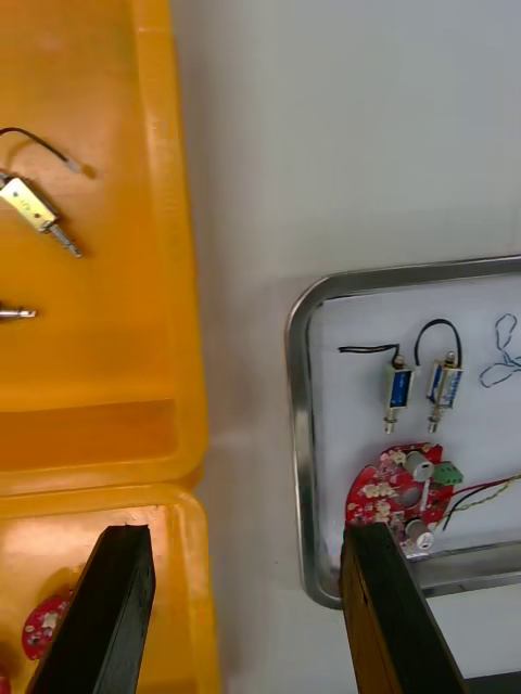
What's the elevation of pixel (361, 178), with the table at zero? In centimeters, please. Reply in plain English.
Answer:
It's 0.0 cm up.
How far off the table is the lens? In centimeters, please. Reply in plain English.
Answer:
The camera is at 27.4 cm.
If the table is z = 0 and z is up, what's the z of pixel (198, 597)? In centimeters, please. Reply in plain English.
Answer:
It's 6.6 cm up.
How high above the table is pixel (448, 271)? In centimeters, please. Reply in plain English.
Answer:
Its height is 3.0 cm.
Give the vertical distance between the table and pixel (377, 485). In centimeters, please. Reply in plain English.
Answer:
Its height is 1.8 cm.
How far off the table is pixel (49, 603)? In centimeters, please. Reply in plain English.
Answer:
It's 1.7 cm up.
